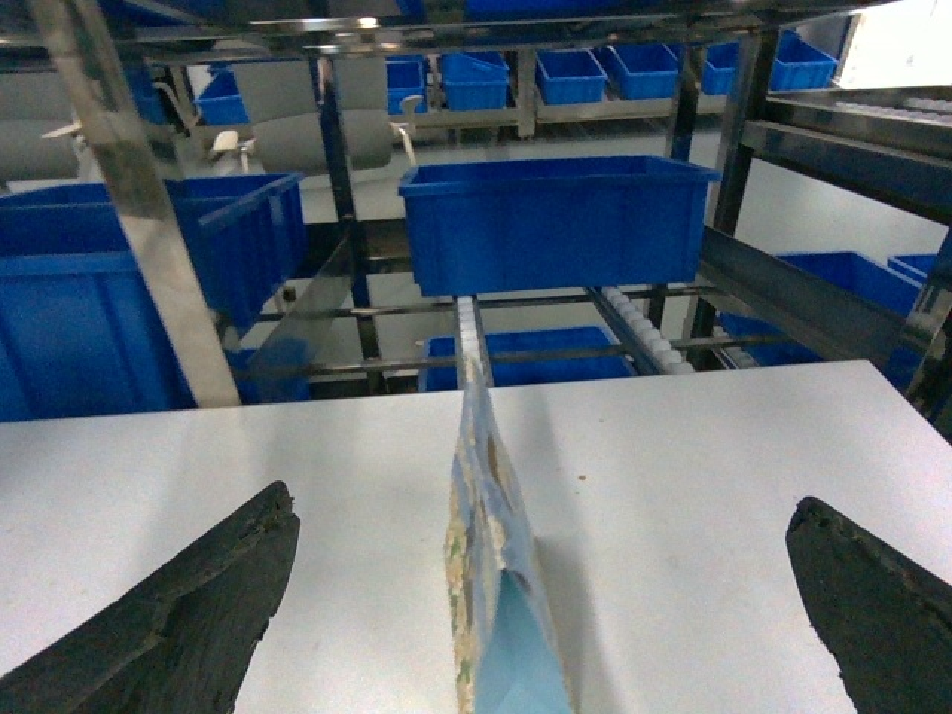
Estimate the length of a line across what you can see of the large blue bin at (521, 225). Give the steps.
Real size ≈ 44.9 cm
Endpoints: (407, 232), (703, 215)
Size in the image = √((703 − 407)² + (232 − 215)²) = 296 px
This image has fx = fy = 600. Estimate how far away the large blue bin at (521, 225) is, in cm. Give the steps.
Distance = focal length × real size ÷ size in the image = 600 × 44.9 ÷ 296 = 91.0 cm
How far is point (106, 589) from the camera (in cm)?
37.4
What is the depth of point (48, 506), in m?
0.432
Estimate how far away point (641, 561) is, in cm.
37.4
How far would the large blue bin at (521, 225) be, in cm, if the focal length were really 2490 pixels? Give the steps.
Distance = focal length × real size ÷ size in the image = 2490 × 44.9 ÷ 296 = 377.7 cm
